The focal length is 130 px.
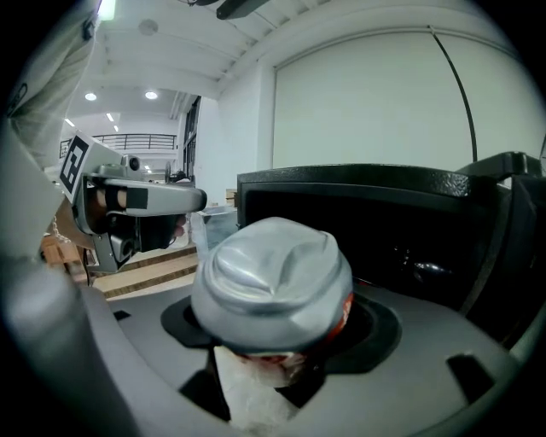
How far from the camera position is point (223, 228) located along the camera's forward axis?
1.077m

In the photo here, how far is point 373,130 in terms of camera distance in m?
0.684

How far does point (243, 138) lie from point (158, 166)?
6.091m

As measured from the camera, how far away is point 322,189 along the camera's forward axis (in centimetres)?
13.4

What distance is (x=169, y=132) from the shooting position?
4349 mm

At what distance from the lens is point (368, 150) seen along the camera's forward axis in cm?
74.9

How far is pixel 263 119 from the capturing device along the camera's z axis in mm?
1157

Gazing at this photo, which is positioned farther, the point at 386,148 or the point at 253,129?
the point at 253,129

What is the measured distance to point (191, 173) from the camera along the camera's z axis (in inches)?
155.33

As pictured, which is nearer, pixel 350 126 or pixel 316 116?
pixel 350 126

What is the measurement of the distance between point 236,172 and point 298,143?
0.807 metres

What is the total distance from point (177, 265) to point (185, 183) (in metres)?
1.363

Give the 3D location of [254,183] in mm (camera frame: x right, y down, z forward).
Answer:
(-34, -58, 219)

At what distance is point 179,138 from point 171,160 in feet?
3.690

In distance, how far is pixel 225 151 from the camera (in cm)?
163.1

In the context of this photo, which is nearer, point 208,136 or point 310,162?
point 310,162

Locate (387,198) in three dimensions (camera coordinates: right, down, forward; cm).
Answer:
(9.8, -1.6, 9.0)
